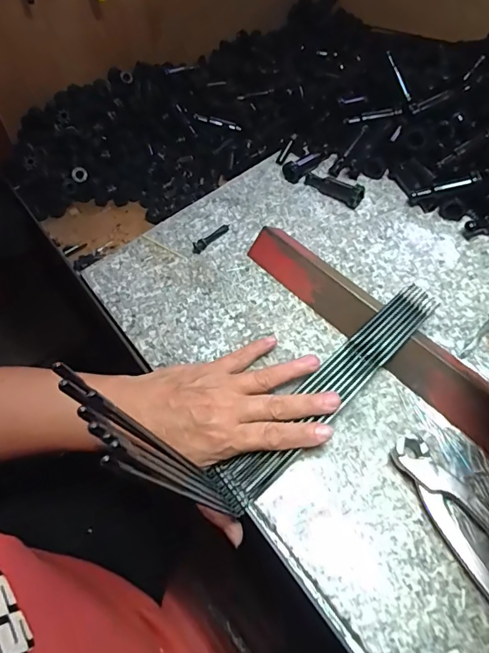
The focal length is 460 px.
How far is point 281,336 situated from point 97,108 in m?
0.409

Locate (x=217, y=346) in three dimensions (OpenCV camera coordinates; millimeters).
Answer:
(-26, 13, 421)

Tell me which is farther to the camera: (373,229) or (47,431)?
(373,229)

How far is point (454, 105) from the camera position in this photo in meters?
0.484

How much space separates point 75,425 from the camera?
0.353 metres

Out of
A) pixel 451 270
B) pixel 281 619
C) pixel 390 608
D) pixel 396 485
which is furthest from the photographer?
pixel 281 619

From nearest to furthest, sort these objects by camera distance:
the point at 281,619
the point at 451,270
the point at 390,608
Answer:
the point at 390,608, the point at 451,270, the point at 281,619

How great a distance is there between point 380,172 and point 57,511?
1.690 feet

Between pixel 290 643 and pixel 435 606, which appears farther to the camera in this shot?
pixel 290 643

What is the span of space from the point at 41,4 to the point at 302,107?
0.337 meters

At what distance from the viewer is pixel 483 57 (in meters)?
0.518

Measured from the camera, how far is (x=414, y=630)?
1.073 feet

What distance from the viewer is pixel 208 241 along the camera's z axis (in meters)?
0.478

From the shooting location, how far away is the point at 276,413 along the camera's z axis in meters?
0.362

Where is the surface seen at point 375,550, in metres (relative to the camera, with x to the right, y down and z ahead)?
(0.084, 0.141, 0.346)

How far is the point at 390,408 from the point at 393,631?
13.8 centimetres

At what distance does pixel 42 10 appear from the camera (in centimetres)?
46.8

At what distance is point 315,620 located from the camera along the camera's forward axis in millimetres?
502

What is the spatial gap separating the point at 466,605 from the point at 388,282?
24.4 cm

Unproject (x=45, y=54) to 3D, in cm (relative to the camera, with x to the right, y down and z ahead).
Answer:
(-25.9, -35.3, 52.1)

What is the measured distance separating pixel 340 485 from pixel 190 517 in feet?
0.728

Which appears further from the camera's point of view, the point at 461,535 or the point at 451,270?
the point at 451,270

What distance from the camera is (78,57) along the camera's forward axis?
0.540m
